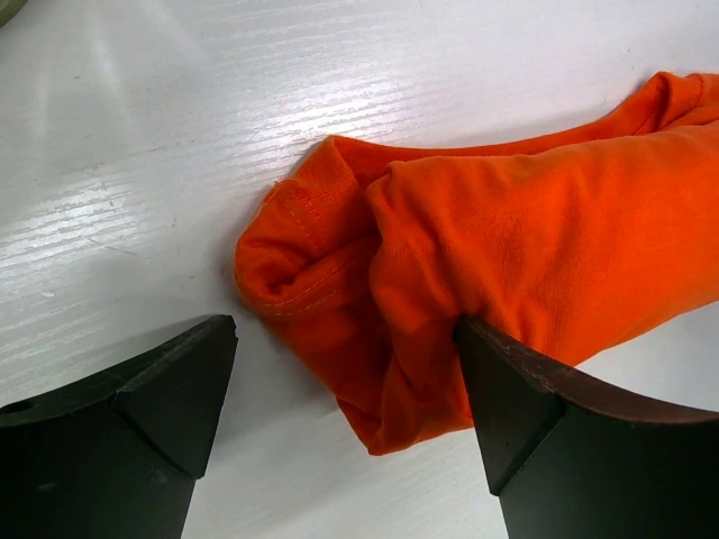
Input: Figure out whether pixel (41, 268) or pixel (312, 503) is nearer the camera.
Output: pixel (41, 268)
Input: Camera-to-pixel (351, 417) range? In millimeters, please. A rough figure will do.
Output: 162 millimeters
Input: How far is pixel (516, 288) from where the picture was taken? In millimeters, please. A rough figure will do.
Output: 136 millimeters
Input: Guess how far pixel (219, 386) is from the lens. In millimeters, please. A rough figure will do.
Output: 137 millimeters
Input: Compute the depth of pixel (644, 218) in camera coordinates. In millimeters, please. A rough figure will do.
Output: 144 millimeters
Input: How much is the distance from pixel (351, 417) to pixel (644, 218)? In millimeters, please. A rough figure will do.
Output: 122 millimeters
